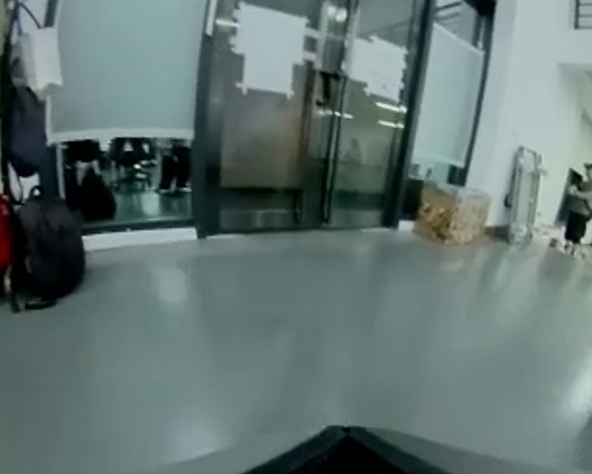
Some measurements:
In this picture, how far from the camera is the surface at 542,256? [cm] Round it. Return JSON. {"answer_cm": 244}
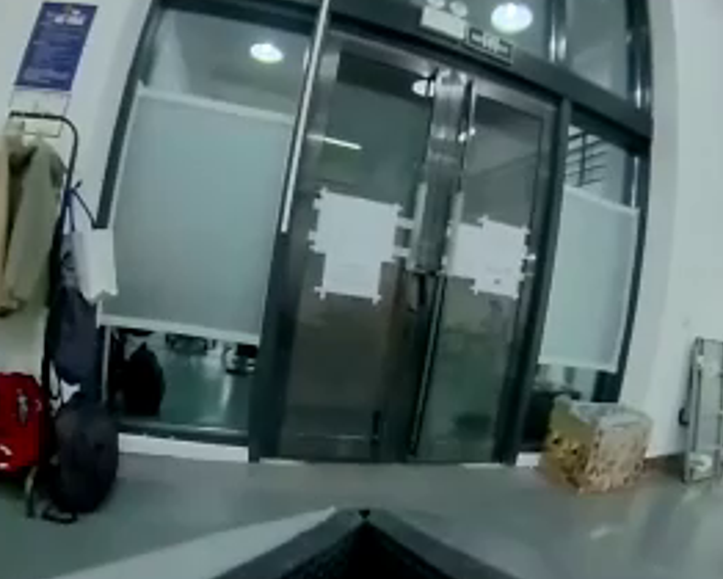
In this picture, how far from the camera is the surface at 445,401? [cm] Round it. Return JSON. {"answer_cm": 256}
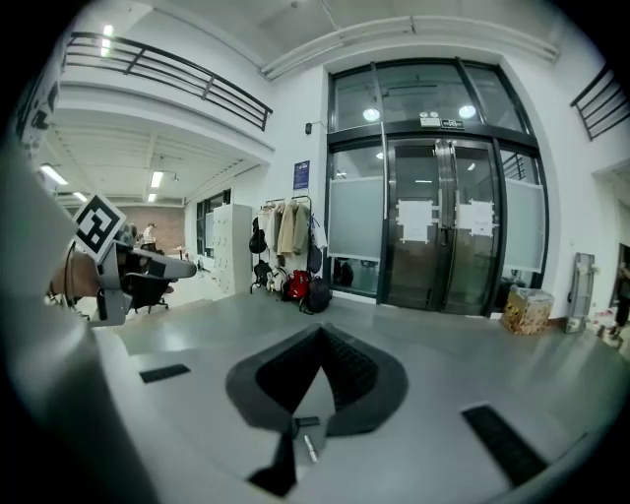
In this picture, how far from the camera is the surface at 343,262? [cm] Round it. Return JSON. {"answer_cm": 249}
